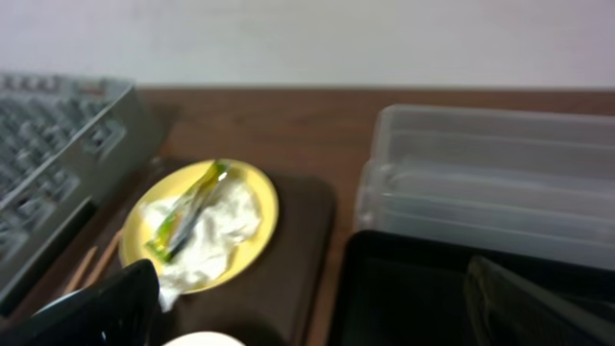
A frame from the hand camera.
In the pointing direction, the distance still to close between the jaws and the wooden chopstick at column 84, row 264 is 21.1 centimetres.
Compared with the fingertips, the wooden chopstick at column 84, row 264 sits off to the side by 26.1 centimetres to the left.
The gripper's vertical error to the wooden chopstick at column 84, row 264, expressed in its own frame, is 17.9 centimetres down.
